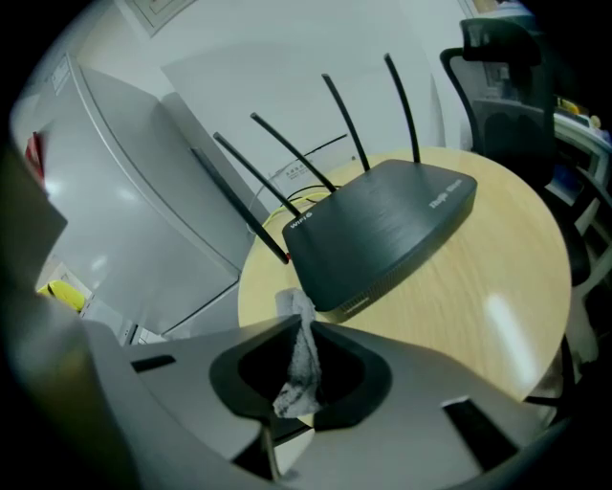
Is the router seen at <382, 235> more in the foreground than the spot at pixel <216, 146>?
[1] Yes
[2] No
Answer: [1]
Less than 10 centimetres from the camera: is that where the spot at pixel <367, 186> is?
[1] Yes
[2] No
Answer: [2]
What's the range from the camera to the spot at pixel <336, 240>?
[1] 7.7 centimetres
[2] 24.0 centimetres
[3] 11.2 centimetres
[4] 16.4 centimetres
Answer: [4]
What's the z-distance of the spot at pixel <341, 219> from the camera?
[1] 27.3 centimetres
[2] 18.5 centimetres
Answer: [2]
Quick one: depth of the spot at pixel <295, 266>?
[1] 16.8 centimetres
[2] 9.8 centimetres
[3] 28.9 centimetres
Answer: [1]
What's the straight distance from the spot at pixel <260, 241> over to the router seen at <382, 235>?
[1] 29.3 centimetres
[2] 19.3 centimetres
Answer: [1]
